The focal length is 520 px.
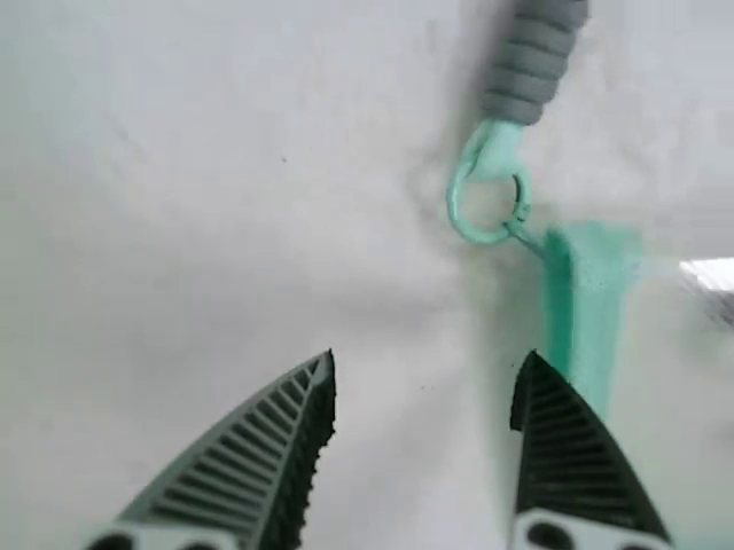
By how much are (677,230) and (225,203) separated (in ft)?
0.40

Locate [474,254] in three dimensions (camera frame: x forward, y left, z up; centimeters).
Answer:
(14.3, -2.9, 0.6)

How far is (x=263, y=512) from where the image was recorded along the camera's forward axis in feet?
0.27

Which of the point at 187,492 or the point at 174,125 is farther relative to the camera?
the point at 174,125

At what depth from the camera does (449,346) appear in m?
0.15

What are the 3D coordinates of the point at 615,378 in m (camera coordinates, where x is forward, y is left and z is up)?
(0.153, -0.073, -0.030)

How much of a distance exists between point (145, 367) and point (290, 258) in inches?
2.23

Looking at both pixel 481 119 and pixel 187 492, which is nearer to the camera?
pixel 187 492

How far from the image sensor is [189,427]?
16.2cm

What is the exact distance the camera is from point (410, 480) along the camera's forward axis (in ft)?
0.55

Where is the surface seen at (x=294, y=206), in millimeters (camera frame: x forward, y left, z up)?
(140, 20, 19)

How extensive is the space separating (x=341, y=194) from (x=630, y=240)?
0.07m

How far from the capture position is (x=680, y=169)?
13.5 centimetres

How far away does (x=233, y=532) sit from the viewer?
7.9 centimetres

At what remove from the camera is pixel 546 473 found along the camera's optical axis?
8.8 centimetres

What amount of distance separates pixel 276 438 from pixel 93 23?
110mm

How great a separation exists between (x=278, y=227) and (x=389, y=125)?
0.132 feet

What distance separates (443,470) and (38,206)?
0.464 feet

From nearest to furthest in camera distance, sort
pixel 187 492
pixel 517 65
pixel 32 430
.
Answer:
1. pixel 187 492
2. pixel 517 65
3. pixel 32 430

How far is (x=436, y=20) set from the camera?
0.12 meters

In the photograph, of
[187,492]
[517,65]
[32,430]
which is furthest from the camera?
[32,430]

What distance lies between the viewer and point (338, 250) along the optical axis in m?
0.14
